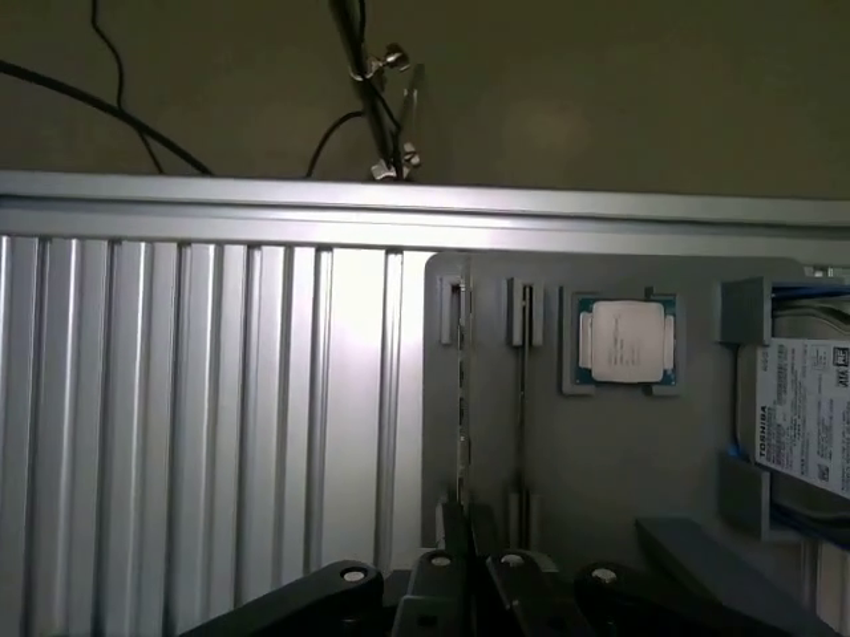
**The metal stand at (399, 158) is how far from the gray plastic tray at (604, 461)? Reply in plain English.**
As the crow flies, the gray plastic tray at (604, 461) to the metal stand at (399, 158) is 0.58 m.

